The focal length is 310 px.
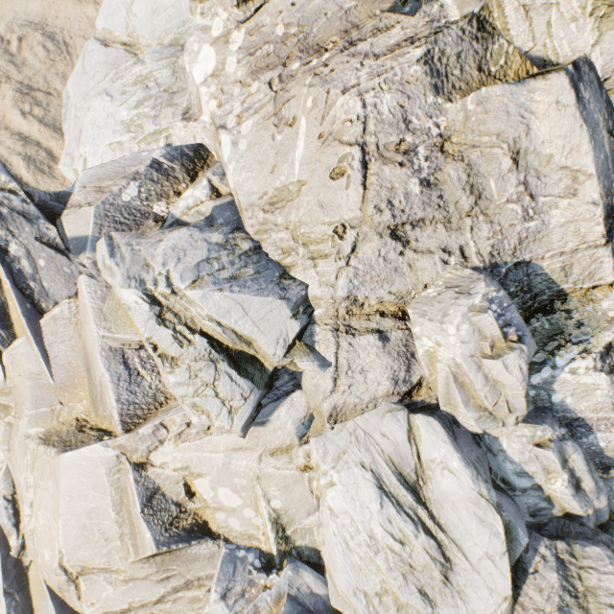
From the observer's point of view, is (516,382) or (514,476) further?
(514,476)

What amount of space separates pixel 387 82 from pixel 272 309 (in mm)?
6313

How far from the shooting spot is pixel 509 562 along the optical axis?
307 inches

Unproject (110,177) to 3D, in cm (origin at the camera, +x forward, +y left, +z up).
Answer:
(952, 609, 400)

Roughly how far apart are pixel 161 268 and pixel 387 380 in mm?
6832

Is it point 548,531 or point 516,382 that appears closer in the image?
point 516,382

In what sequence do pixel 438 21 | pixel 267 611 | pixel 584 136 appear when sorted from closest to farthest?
pixel 584 136, pixel 438 21, pixel 267 611

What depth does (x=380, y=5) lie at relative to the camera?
25.6ft

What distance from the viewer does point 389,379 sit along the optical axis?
857 cm

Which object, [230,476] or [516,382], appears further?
[230,476]

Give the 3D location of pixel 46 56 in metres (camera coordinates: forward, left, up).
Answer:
(19.64, 16.66, 16.05)

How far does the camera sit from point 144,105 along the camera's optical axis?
40.8ft

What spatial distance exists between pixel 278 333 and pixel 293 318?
55 cm

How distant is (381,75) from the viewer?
298 inches

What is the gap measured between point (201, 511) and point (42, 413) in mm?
6063

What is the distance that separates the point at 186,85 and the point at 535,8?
38.1 ft

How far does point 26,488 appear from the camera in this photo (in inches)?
400

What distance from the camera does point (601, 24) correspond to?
21.9ft

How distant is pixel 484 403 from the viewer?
771 centimetres

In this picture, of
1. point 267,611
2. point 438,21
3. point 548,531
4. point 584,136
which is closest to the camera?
point 584,136

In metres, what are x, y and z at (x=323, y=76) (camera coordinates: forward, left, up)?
(8.01, -0.44, 6.02)

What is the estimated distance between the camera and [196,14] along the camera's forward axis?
355 inches

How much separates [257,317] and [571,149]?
28.2 feet
